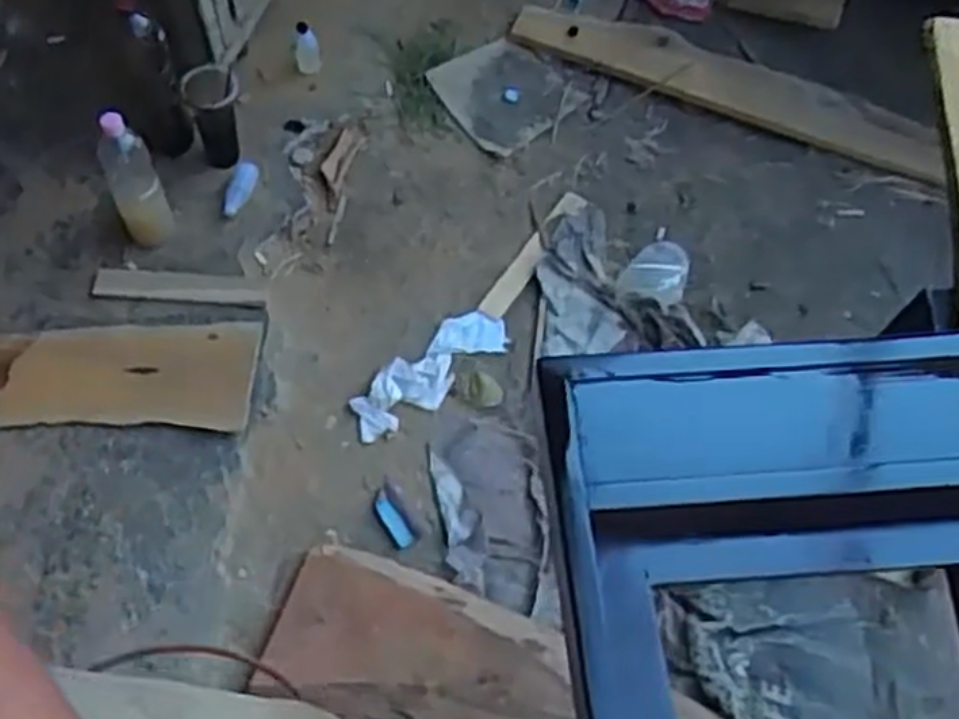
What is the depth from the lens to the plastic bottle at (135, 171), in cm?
157.2
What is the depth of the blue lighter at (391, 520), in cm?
148.6
